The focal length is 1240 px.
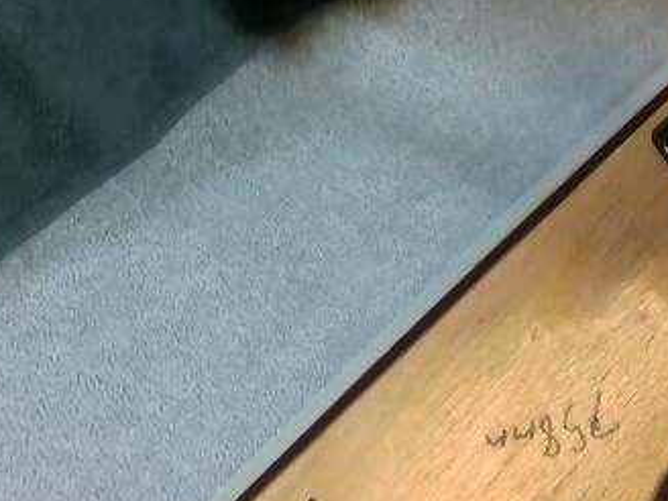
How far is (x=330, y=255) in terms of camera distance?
18.39 inches

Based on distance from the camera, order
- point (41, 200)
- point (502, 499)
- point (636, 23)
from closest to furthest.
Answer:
point (41, 200) < point (502, 499) < point (636, 23)

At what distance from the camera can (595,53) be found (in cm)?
55.7

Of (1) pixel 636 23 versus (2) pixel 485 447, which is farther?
(1) pixel 636 23

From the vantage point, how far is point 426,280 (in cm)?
48.6

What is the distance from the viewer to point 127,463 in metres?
0.41

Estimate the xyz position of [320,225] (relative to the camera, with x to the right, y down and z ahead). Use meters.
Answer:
(-0.005, -0.010, 0.468)

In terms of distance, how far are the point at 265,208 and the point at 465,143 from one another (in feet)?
0.33

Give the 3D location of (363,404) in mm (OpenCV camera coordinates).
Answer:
(11, 57, 459)

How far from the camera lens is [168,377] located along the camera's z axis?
16.73 inches

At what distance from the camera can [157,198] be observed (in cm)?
43.6

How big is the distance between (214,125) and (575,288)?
17.1 cm

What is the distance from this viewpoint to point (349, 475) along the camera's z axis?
450 millimetres

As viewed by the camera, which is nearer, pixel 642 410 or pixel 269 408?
pixel 269 408

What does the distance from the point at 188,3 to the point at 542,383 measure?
20.5 cm

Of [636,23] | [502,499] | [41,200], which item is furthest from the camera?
[636,23]

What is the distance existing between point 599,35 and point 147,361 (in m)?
0.27

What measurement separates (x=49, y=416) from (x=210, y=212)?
0.09 metres

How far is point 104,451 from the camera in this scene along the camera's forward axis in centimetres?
40.9

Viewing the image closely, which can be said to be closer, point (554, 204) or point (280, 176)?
point (280, 176)

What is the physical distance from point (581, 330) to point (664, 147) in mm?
101

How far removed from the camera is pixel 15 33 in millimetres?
422

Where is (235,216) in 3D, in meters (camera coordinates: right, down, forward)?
(-0.036, -0.012, 0.450)
